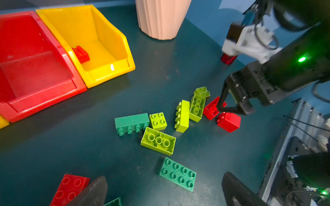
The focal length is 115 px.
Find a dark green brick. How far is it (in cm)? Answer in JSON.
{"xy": [180, 171], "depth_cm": 20.4}
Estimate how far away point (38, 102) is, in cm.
18.7
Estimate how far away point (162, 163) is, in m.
0.220
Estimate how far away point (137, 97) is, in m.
0.274
